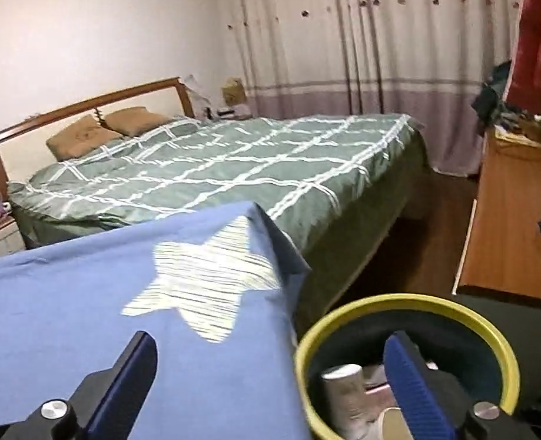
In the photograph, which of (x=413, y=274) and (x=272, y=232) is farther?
(x=413, y=274)

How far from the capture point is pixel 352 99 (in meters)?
2.991

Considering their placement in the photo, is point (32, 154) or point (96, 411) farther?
point (32, 154)

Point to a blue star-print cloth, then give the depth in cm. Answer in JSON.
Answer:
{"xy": [96, 330], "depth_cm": 36.1}

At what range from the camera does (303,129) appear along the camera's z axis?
81.71 inches

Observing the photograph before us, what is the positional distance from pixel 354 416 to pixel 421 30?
9.556ft

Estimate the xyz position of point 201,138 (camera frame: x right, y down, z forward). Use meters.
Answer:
(-0.447, -0.533, 2.294)

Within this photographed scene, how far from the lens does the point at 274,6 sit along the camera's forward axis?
9.816 ft

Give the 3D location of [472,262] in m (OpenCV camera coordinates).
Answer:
(0.418, 0.083, 0.662)

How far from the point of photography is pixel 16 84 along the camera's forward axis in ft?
6.493

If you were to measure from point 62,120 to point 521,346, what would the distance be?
283.1 cm

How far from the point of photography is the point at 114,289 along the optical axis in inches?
17.10

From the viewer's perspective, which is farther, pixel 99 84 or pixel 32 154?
pixel 99 84

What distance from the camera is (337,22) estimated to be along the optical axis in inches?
108.93

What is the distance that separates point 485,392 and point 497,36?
9.438 ft

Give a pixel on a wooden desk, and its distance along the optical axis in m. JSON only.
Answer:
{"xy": [508, 236], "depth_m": 0.724}

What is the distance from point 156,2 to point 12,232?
93.67 inches

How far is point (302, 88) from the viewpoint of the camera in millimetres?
3206

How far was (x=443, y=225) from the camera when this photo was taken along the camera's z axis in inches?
82.37
